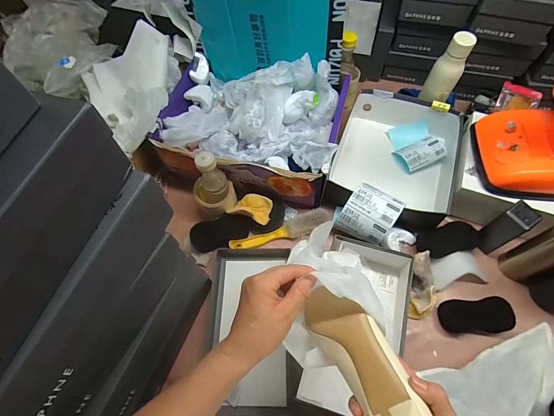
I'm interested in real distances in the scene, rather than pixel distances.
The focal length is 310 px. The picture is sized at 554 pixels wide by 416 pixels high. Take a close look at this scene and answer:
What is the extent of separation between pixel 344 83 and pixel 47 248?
2.210 feet

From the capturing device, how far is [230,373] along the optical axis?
31.0 centimetres

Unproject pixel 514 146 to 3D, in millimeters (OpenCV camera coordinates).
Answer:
(451, -117, 582)

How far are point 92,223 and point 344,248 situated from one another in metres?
0.464

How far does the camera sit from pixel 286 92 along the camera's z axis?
70.9cm

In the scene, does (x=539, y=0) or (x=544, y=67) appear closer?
(x=539, y=0)

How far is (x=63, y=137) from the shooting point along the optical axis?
0.257 meters

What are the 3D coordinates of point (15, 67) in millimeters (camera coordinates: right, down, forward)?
(-695, -373, 815)

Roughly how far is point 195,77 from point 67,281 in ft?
2.044

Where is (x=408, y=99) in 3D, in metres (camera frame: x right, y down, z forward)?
(0.334, -0.277, 0.780)

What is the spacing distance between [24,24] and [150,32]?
40.9cm

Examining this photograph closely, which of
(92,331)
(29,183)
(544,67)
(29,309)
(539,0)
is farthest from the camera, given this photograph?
(544,67)

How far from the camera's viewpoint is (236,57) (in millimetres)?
783

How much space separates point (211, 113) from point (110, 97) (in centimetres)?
25.0

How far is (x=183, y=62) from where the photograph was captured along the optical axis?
32.17 inches

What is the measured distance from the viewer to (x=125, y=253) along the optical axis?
34.9cm

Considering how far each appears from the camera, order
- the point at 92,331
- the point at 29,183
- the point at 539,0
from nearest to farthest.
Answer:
the point at 29,183 → the point at 92,331 → the point at 539,0

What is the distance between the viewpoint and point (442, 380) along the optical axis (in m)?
0.459

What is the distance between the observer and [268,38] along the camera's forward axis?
27.37 inches

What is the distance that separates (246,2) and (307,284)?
60.3cm

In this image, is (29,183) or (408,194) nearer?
(29,183)

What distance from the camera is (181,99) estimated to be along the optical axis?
75.7 centimetres
